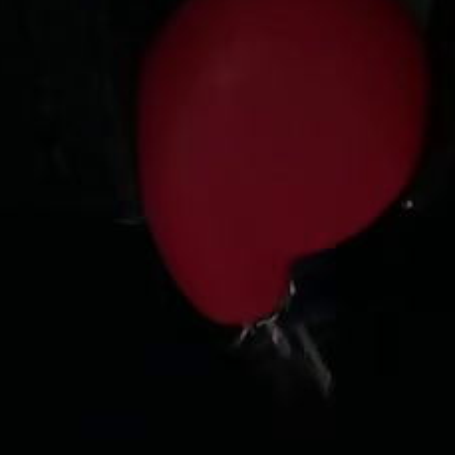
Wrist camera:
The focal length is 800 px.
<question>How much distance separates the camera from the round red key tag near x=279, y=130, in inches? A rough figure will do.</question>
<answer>The estimated depth of the round red key tag near x=279, y=130 from the camera is 3 inches.</answer>
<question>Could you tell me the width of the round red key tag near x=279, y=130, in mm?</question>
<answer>A grasp on the round red key tag near x=279, y=130 requires a jaw opening of about 35 millimetres.</answer>
